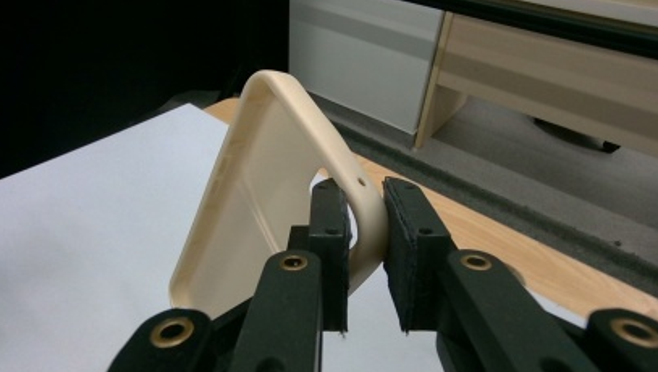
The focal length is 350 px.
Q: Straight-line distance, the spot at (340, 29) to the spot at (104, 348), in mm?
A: Approximately 1510 mm
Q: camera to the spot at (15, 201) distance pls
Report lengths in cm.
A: Approximately 41.8 cm
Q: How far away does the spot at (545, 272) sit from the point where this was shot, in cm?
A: Approximately 39.6 cm
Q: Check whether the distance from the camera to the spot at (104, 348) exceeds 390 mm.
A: No
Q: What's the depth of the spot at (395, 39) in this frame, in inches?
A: Approximately 55.3 in
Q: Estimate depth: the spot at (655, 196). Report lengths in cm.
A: Approximately 145.6 cm
